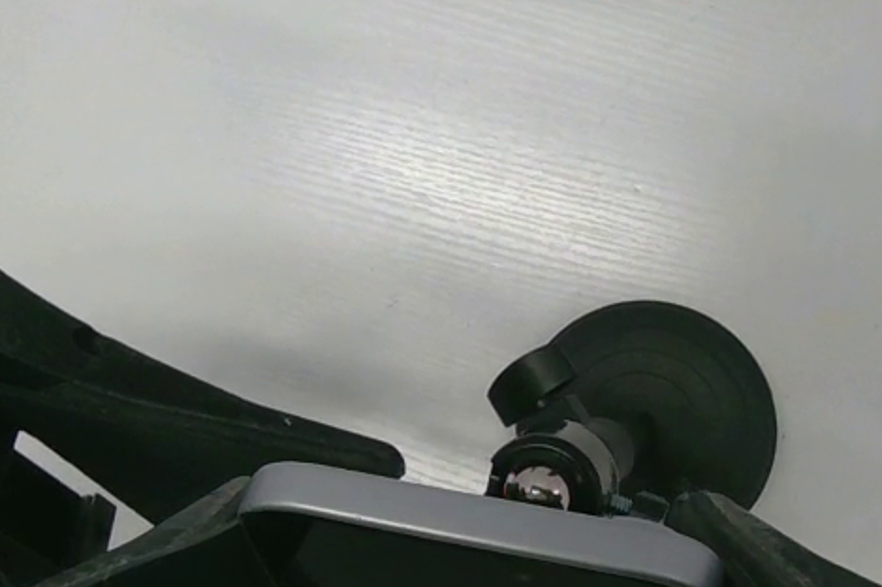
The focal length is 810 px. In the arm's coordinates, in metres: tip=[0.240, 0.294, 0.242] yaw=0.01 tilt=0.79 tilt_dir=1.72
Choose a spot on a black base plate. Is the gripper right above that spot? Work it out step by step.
Black base plate: at (670, 379)
Spot straight below the gripper: (476, 492)
Gap right in the image ≈ 0.053 m
Gap up in the image ≈ 0.006 m
Image right, in the arm's axes = (cos(yaw), sin(yaw)) = (cos(0.01), sin(0.01)) = (1.000, 0.010)
Image up, in the arm's axes = (-sin(yaw), cos(yaw)) = (-0.010, 1.000)
Move = gap right * image right + gap up * image up = 0.053 * (1.000, 0.010) + 0.006 * (-0.010, 1.000) = (0.053, 0.007) m
Goal = tip + move = (0.240, 0.294) + (0.053, 0.007) = (0.293, 0.301) m
Length of the move = sqrt(0.053^2 + 0.007^2) = 0.053 m
Lined up (within 0.02 m)? 0.053 >= 0.02, so no
